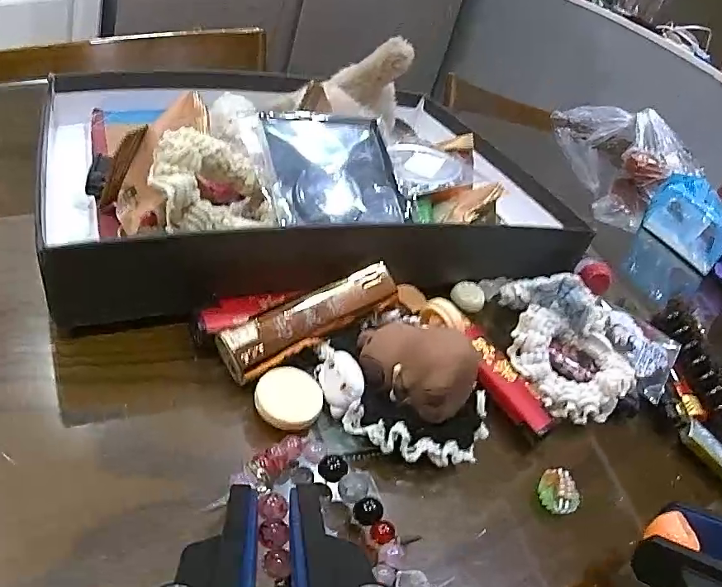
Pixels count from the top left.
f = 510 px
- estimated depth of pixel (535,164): 21.4 in
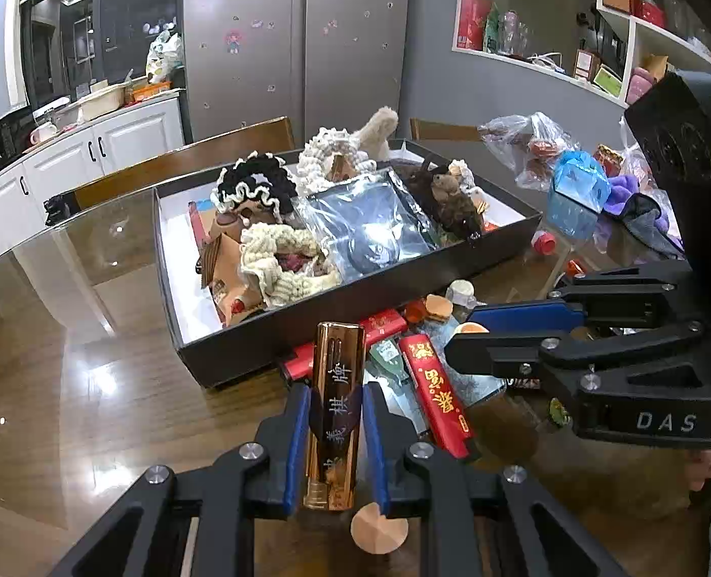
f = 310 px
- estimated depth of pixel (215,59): 31.2 in
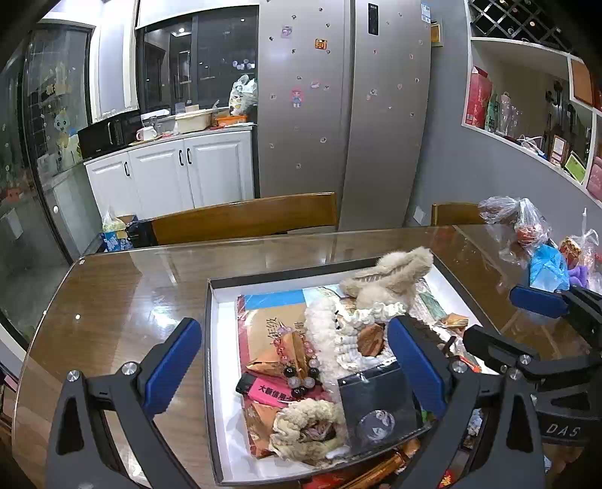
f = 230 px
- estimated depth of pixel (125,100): 46.3 in
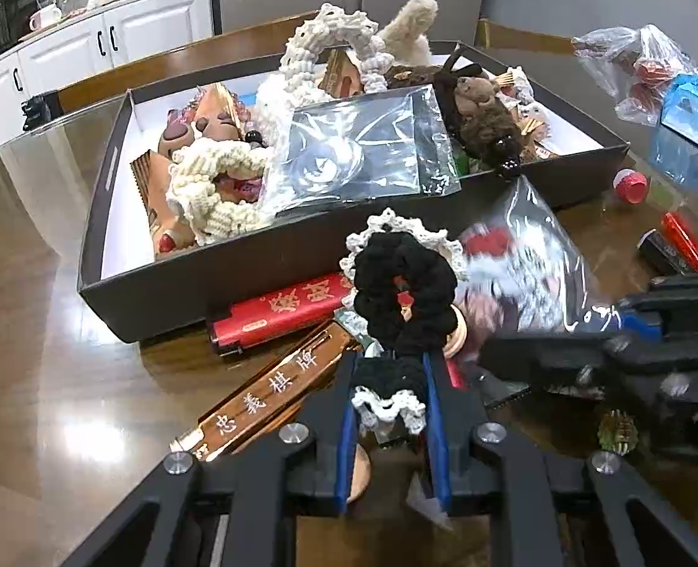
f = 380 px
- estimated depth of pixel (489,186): 6.5 in
